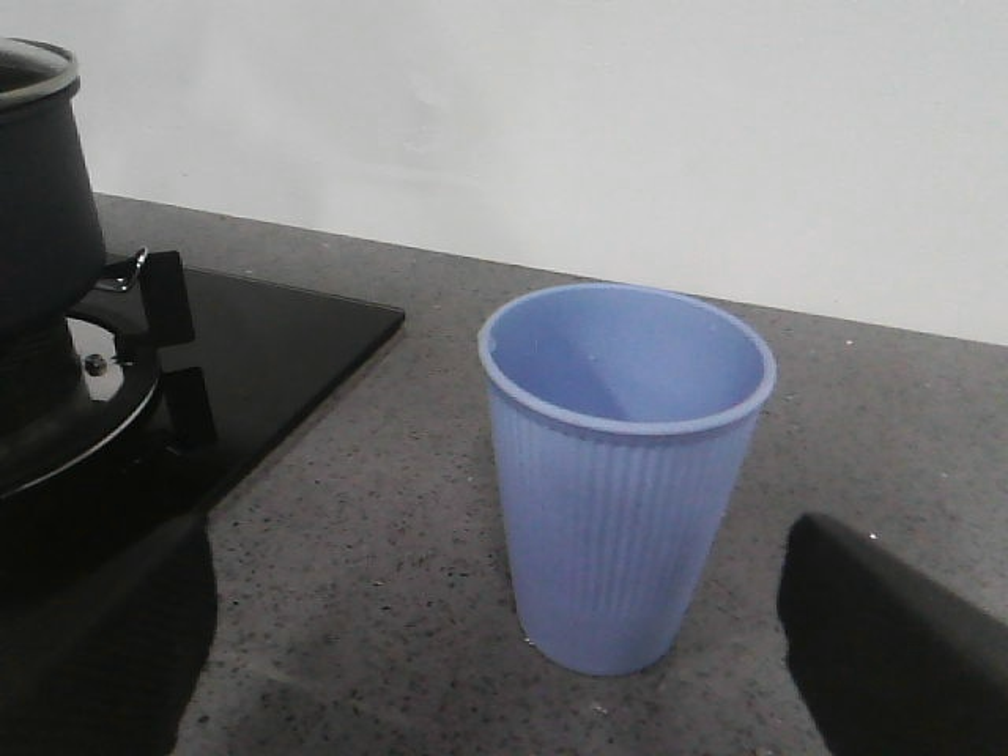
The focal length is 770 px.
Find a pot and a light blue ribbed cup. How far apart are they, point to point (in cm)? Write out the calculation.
Pot: pixel (51, 232), depth ≈ 30.3 cm
Light blue ribbed cup: pixel (632, 389), depth ≈ 24.7 cm
Difference across the image ≈ 22.6 cm
Depth difference = 30.3 - 24.7 = 5.6 cm
Total distance = √(difference across the image² + depth difference²) = √(22.6² + 5.6²) = 23.3 cm
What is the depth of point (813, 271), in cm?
46.0
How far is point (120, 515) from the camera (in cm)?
29.9
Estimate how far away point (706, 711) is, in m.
0.239
